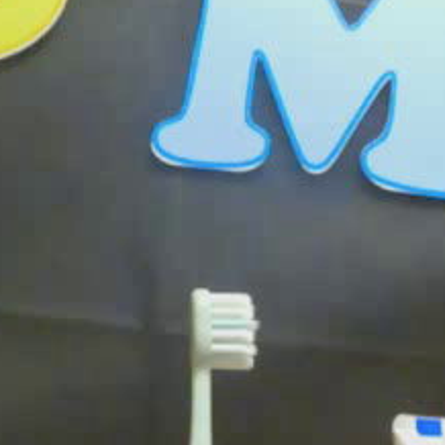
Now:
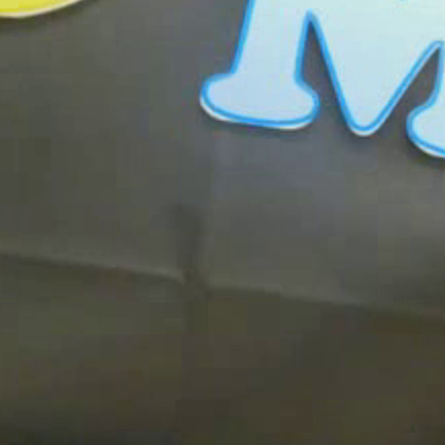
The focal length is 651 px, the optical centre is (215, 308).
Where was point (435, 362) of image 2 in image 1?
[401, 395]
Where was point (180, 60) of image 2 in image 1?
[130, 104]
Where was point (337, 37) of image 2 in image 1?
[287, 74]
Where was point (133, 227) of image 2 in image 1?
[89, 275]
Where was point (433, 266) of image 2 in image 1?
[393, 300]
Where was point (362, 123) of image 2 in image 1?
[314, 161]
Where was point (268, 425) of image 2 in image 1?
out of view
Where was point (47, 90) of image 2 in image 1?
out of view
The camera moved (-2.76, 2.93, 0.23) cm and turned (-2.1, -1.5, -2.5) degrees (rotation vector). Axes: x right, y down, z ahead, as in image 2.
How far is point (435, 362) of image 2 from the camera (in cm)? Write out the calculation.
Match in image 1: (401, 395)
Lens distortion: too large to triangulate
Estimated depth ≈ 78.7 cm
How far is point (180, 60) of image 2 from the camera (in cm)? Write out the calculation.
Match in image 1: (130, 104)
Lens distortion: too large to triangulate
Estimated depth ≈ 68.4 cm
